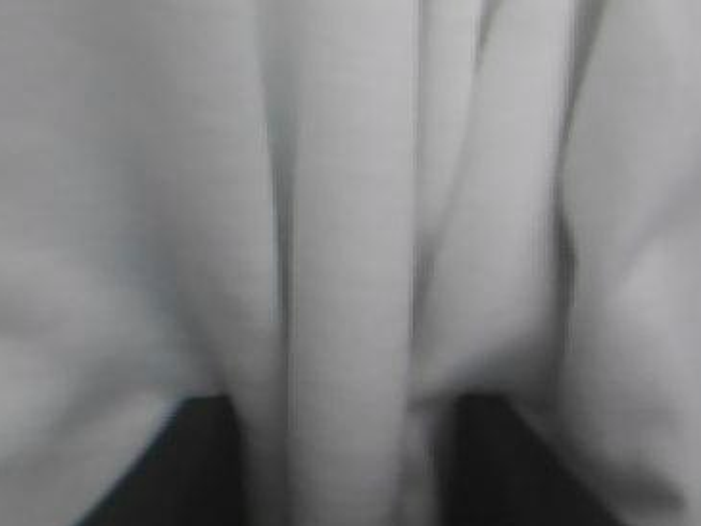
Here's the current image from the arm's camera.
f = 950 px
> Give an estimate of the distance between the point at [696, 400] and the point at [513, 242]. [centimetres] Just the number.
3.2
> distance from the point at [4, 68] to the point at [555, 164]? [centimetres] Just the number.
7.1
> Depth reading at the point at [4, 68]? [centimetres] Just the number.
11.6
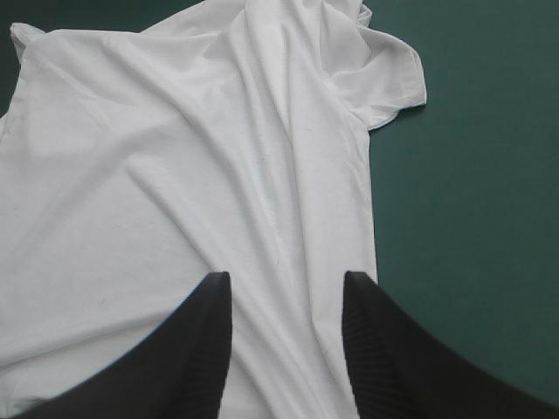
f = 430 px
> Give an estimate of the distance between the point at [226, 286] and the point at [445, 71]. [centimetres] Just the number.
38.3
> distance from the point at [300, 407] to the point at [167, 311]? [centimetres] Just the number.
14.0
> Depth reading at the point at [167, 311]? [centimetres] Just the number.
38.6
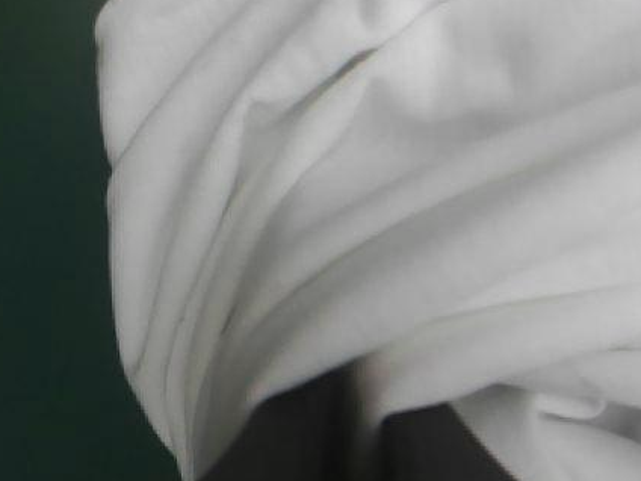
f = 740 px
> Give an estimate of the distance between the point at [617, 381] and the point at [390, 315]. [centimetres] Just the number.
3.8
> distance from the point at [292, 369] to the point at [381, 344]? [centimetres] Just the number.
1.2
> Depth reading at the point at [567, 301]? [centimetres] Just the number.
10.2
